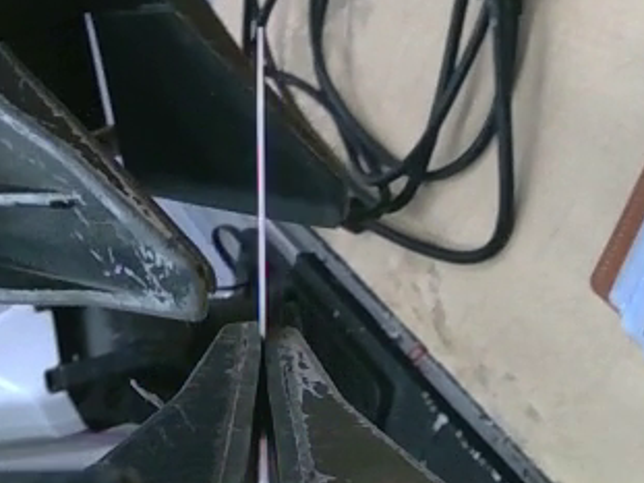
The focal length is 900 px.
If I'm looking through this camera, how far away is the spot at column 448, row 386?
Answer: 432 mm.
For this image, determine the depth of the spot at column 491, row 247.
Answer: 386 mm.
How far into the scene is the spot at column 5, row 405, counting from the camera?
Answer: 448 mm.
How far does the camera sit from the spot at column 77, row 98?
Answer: 239 mm.
